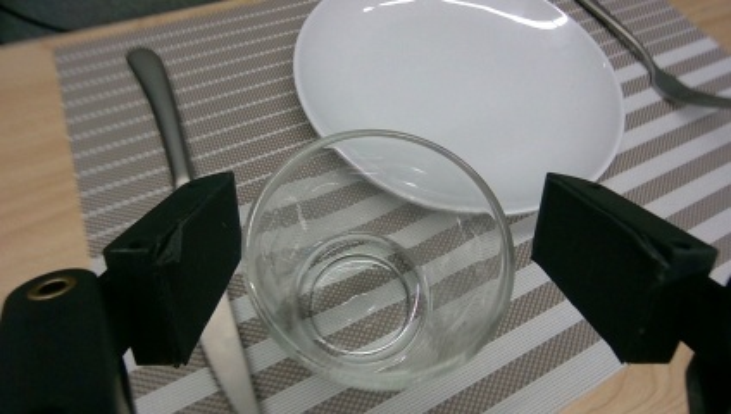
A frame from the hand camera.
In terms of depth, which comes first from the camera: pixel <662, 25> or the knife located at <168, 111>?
It's the knife located at <168, 111>.

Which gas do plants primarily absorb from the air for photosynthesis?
Plants primarily absorb carbon dioxide for photosynthesis.

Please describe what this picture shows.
A clear glass vessel is positioned between two black gripper fingers above a table setting with a plate, a knife and a fork on a placemat.

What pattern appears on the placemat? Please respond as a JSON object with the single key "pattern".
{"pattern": "stripes"}

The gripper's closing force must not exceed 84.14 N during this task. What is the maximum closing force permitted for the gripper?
84.14 N

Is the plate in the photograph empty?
Yes, it is empty.

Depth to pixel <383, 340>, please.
Close to 169 mm.

